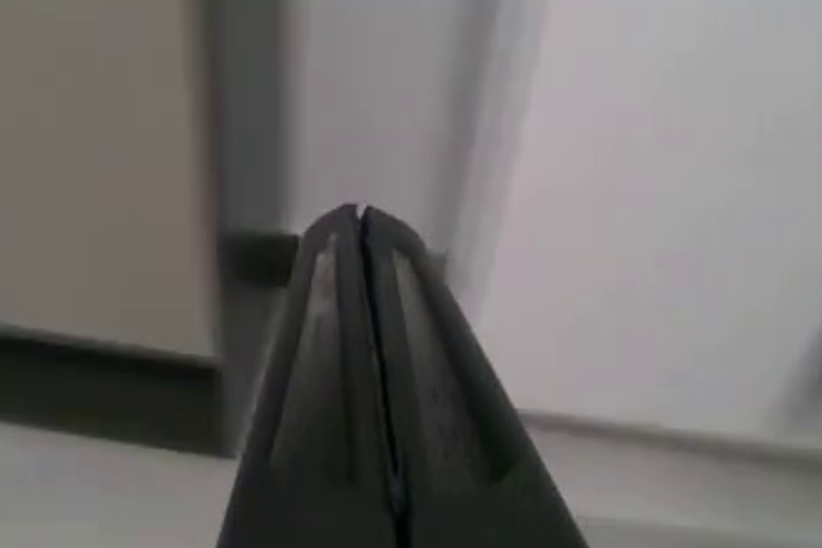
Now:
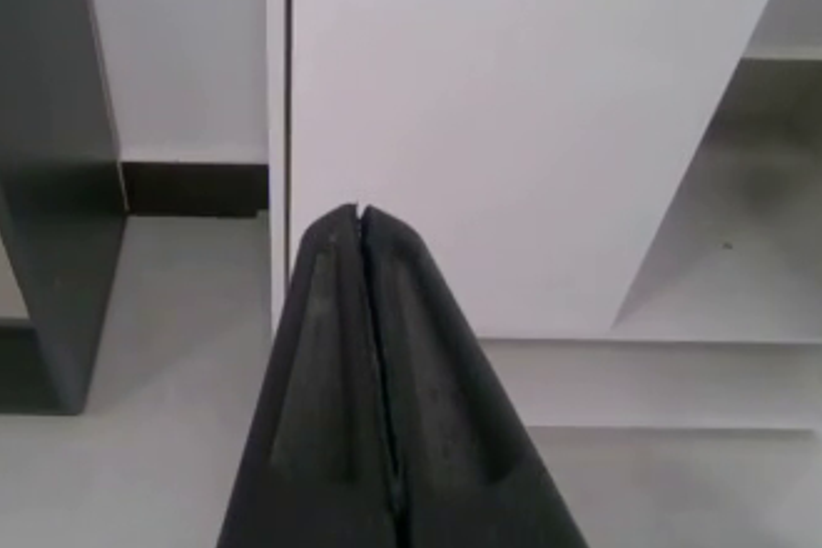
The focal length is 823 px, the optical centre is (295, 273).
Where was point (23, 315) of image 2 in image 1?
[208, 353]
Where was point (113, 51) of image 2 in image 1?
[308, 134]
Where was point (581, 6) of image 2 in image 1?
[777, 123]
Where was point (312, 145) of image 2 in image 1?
[510, 226]
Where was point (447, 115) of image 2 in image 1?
[638, 210]
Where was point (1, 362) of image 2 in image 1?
[172, 401]
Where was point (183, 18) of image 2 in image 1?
[375, 111]
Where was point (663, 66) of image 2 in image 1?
out of view
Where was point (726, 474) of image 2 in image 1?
out of view
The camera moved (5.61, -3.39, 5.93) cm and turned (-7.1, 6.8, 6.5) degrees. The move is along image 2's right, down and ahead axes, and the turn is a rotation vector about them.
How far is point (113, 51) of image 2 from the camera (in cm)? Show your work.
Same point in image 1: (308, 134)
Lens distortion: small
Without the rotation = (308, 134) rotated by (7.1, -6.8, -6.5) degrees = (187, 30)
Parallax in x = 187 - 113 = 74 px
Pixels from centre = 187 - 295 = -108 px
Depth = (focal length · move right - pixels from centre · move ahead) / parallax = (823 · 5.61 - (-108) · 5.93) / 74 = (4617.03 - (-640.44)) / 74 = 5257.47 / 74 = 71.0 cm
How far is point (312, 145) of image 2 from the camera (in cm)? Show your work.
Same point in image 1: (510, 226)
Lens distortion: small
Without the rotation = (510, 226) rotated by (7.1, -6.8, -6.5) degrees = (399, 106)
Parallax in x = 399 - 312 = 87 px
Pixels from centre = 399 - 295 = 104 px
Depth = (focal length · move right - pixels from centre · move ahead) / parallax = (823 · 5.61 - 104 · 5.93) / 87 = (4617.03 - 616.72) / 87 = 4000.31 / 87 = 46.0 cm
